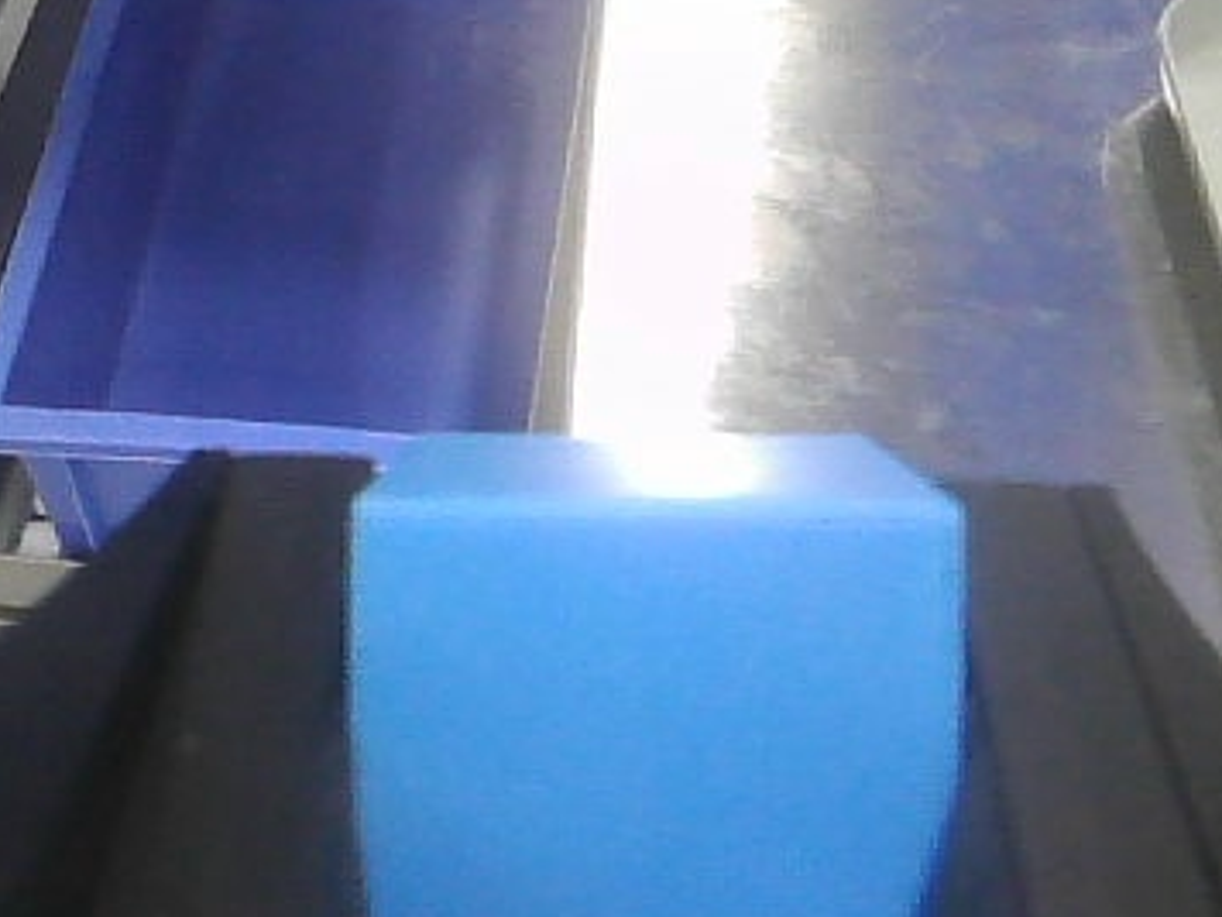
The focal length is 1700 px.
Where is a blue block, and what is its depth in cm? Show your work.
Location: (660, 674)
Endpoints: (358, 777), (955, 777)
Size in the image = 955 - 358 = 597 px
Physical size ~ 3.3 cm
Depth = focal length * physical size / size in the image = 1700 * 3.3 / 597 = 9.4 cm
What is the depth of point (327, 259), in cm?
109.0
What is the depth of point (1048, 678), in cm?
9.6
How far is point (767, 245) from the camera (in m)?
0.371
